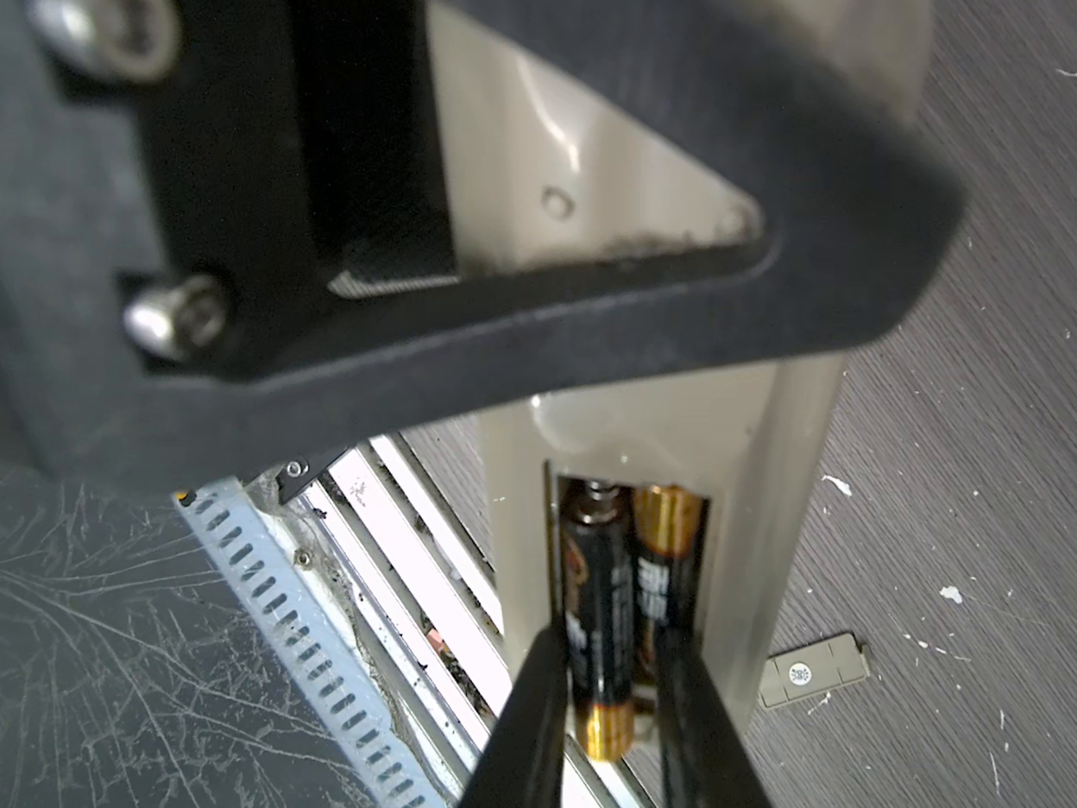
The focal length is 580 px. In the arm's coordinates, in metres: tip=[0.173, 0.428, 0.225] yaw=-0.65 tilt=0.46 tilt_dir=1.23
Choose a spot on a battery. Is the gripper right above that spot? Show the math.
Battery: at (599, 602)
Going straight down, the gripper lands at: (608, 658)
Offset right in the picture: about 0.000 m
Offset up in the picture: about 0.014 m
Picture right, in the arm's axes = (cos(yaw), sin(yaw)) = (cos(-0.65), sin(-0.65)) = (0.796, -0.605)
Picture up, in the arm's axes = (-sin(yaw), cos(yaw)) = (0.605, 0.796)
Move = offset right * picture right + offset up * picture up = 0.000 * (0.796, -0.605) + 0.014 * (0.605, 0.796) = (0.008, 0.011) m
Goal = tip + move = (0.173, 0.428) + (0.008, 0.011) = (0.181, 0.439) m
Length of the move = sqrt(0.008^2 + 0.011^2) = 0.014 m
Lined up (within 0.02 m)? 0.014 < 0.02, so yes
